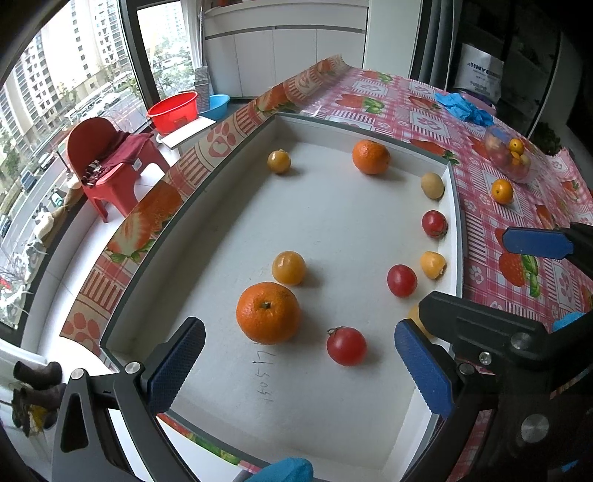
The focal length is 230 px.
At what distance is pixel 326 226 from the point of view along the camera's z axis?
185 mm

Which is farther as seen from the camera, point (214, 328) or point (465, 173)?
point (465, 173)

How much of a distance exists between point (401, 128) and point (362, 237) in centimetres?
23.3

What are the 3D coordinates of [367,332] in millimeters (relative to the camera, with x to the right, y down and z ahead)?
(46, 52, 142)

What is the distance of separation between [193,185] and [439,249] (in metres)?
0.238

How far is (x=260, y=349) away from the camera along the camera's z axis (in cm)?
13.6

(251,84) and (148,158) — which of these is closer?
(148,158)

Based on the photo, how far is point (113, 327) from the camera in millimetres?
112

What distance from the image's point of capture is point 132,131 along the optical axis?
1.102m

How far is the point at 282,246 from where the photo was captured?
17.5cm

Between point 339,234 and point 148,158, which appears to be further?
point 148,158

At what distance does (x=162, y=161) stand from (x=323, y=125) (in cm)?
101.7

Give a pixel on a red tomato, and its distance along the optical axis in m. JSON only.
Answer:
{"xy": [345, 345], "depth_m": 0.118}

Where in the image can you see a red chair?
(89, 143)

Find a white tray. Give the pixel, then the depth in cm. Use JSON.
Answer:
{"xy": [230, 230], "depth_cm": 18.3}

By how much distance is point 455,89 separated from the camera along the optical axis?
2.661ft

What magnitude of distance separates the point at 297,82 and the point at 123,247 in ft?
1.211

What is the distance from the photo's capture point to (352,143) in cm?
22.9

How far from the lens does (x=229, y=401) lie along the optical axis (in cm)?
11.8

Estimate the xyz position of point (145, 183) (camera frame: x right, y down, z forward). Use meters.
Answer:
(-0.869, -0.397, 1.045)
